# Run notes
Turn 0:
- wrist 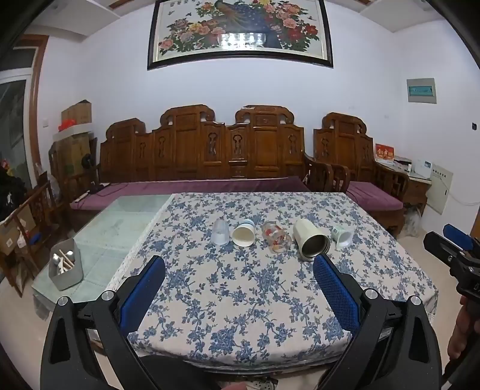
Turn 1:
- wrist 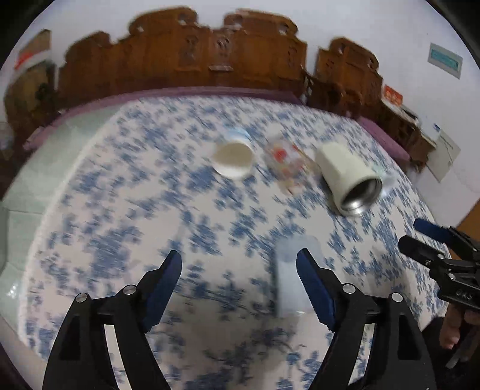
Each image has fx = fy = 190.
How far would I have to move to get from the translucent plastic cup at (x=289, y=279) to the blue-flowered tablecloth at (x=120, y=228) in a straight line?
~0.240 metres
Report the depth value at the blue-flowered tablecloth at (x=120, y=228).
~0.222 metres
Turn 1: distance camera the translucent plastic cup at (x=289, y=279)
~0.208 metres
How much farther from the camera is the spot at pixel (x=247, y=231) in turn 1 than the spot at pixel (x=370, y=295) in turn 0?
0.186 metres
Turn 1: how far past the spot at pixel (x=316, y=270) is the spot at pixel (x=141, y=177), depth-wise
~0.203 metres
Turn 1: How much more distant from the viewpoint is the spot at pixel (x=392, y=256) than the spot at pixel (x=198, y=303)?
~0.060 metres
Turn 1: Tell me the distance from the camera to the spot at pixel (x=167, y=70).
~0.965 metres
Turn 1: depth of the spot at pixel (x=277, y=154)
~0.300 metres
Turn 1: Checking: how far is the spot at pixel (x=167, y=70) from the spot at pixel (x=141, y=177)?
~1.161 metres
